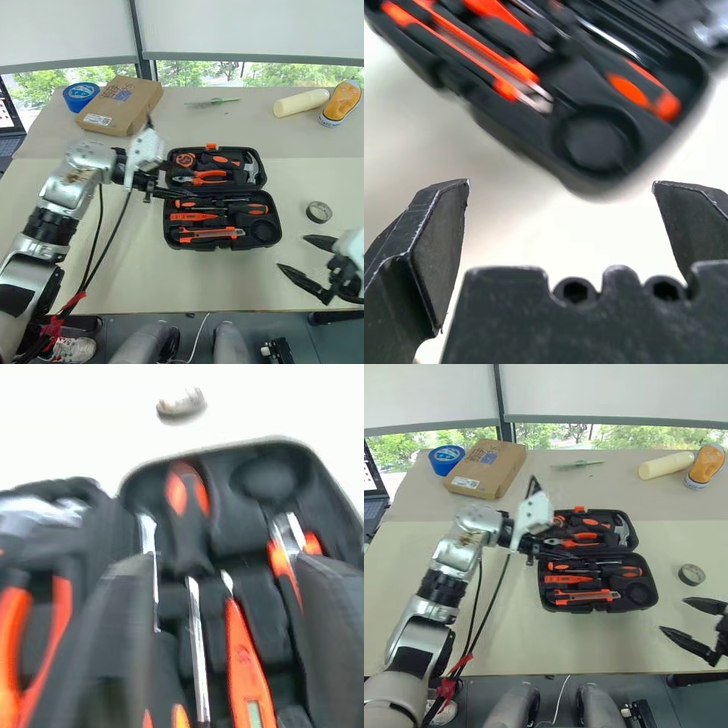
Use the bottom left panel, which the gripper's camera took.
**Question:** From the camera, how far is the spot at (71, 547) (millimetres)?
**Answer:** That's 254 millimetres.

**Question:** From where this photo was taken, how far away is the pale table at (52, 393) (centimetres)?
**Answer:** Maybe 40.5 centimetres.

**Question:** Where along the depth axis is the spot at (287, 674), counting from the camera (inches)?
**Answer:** I'd estimate 7.4 inches.

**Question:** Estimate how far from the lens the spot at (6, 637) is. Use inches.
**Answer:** I'd say 8.5 inches.

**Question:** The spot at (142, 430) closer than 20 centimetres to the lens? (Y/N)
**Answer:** N.

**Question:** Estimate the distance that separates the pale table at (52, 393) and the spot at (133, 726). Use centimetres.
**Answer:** approx 39.7 centimetres

